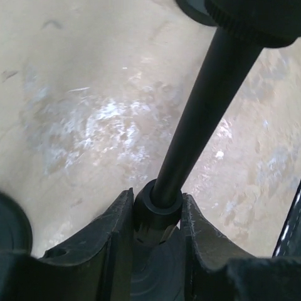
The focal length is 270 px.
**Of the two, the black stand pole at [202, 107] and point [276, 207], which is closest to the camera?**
the black stand pole at [202, 107]

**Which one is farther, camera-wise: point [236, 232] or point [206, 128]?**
point [236, 232]

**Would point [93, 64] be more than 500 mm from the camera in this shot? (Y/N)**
N

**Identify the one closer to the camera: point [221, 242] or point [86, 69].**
point [221, 242]

